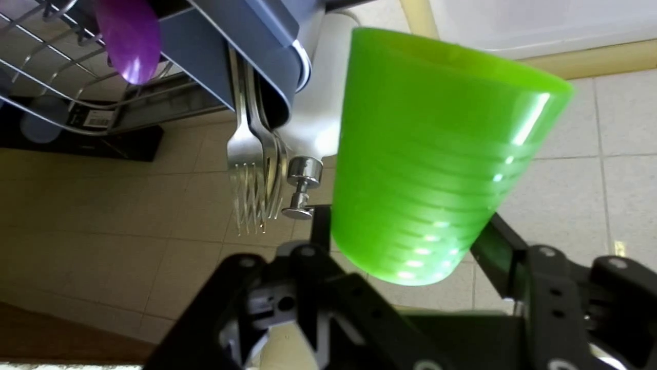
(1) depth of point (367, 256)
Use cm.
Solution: 13.6 centimetres
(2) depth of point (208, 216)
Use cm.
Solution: 56.2 centimetres
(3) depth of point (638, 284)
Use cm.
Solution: 10.4 centimetres
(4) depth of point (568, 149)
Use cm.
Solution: 37.4 centimetres
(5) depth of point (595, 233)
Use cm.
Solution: 33.6 centimetres
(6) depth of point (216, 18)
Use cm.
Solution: 19.3 centimetres
